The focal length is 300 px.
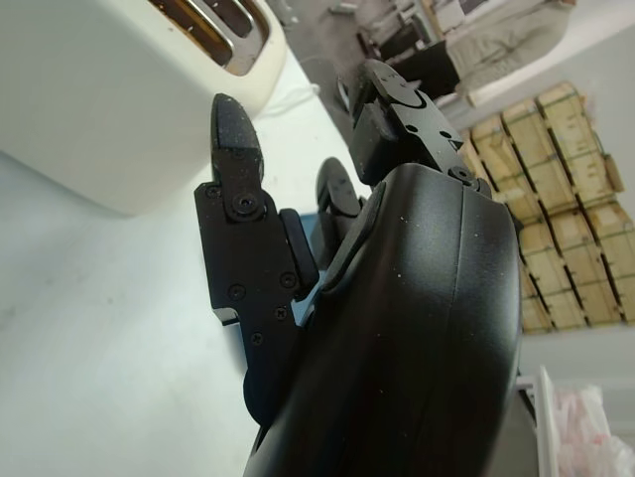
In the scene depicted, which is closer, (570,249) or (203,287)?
(203,287)

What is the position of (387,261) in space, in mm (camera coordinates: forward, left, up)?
(63, -17, -6)

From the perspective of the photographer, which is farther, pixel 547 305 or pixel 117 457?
pixel 547 305

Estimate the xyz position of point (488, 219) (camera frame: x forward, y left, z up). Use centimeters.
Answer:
(7.5, -4.5, 0.4)

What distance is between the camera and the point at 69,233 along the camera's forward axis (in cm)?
21.0

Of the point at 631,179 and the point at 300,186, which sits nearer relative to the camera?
the point at 300,186

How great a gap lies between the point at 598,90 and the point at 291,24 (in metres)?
2.63

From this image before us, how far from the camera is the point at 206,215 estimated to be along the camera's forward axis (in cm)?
8.2

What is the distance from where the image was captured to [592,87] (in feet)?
8.11

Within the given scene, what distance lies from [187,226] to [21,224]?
0.12 metres

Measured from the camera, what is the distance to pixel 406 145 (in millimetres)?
100

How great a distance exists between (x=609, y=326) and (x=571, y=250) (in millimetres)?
853

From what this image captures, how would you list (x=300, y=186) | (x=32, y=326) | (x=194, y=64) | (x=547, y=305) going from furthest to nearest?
(x=547, y=305) > (x=300, y=186) > (x=32, y=326) > (x=194, y=64)

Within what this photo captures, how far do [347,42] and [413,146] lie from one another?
3531 millimetres

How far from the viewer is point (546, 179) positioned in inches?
105.02

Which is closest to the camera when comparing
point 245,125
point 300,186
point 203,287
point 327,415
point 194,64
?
point 327,415

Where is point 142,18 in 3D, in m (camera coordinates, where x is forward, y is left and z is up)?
(0.126, 0.071, 0.092)

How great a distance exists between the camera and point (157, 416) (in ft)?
0.70

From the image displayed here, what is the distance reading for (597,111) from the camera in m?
2.48

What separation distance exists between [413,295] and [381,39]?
12.457 feet

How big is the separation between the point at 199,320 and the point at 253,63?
205mm

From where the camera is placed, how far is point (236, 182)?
0.09 meters

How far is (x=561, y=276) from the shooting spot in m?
2.76
